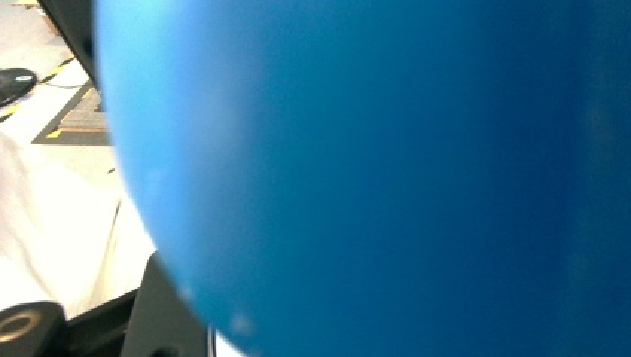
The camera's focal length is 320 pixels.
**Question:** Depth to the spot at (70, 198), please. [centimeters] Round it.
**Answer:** 34 cm

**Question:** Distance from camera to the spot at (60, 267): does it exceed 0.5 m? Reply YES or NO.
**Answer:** NO

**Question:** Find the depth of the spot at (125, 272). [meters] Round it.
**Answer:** 0.33 m

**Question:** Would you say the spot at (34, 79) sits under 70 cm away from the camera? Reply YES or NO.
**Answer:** NO

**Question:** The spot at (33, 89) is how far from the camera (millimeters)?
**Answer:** 1655 mm

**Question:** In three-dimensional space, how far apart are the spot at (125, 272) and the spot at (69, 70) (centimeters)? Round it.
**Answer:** 196 cm

